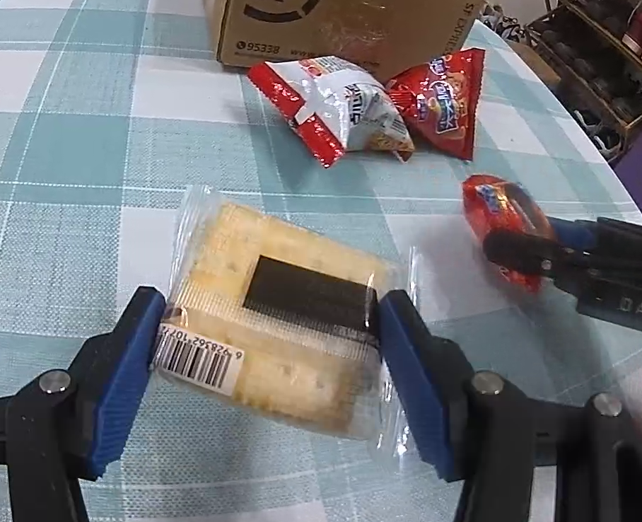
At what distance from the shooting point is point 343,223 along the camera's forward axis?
29.2cm

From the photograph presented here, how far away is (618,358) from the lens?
11.98 inches

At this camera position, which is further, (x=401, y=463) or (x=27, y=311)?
(x=401, y=463)

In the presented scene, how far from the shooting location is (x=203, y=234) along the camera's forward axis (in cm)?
11.2

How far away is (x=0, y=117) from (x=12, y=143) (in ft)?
0.11

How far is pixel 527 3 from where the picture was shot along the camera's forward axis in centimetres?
213.8

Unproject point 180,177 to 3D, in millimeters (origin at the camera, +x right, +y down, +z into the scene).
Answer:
(-91, -53, 269)

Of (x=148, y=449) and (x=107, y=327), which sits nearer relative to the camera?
(x=148, y=449)

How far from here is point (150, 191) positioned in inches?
10.03

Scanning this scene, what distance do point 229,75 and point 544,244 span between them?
0.29 metres

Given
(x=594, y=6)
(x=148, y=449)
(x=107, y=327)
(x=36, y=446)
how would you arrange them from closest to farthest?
(x=36, y=446), (x=148, y=449), (x=107, y=327), (x=594, y=6)

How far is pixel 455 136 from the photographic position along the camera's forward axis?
1.159ft

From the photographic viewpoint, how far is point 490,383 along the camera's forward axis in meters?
0.07

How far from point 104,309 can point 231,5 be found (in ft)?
0.81

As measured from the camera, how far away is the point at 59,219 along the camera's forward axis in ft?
0.72

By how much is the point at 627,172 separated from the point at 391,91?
1.70 m

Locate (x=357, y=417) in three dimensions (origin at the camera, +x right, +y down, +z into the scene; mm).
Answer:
(10, 40, 106)

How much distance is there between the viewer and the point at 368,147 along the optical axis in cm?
33.3

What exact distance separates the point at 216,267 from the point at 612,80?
2.07 meters

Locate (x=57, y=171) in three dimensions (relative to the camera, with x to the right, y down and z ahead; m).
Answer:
(-0.168, -0.052, 0.238)

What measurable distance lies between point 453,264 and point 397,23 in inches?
8.46

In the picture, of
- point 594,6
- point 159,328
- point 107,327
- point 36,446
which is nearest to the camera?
point 36,446

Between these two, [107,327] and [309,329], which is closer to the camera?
[309,329]
